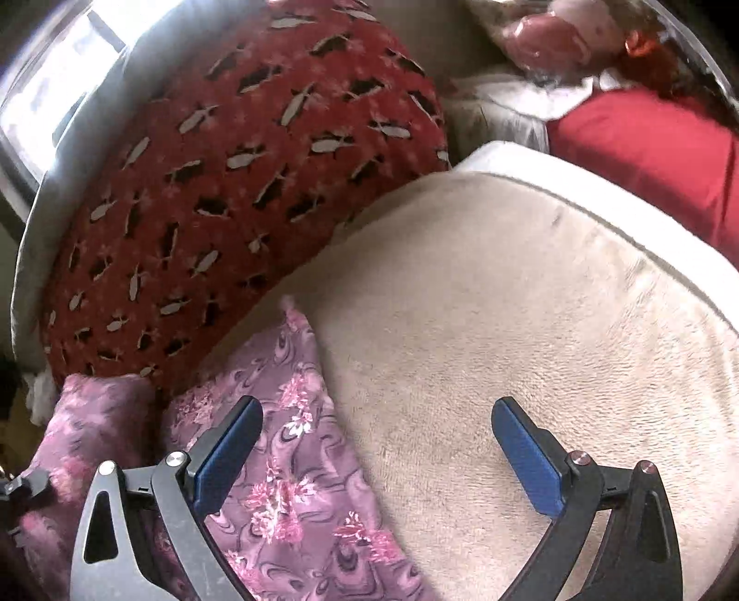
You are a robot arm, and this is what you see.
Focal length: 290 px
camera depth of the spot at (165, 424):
0.24 m.
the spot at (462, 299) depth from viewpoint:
0.17 m.
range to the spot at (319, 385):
0.17 m.
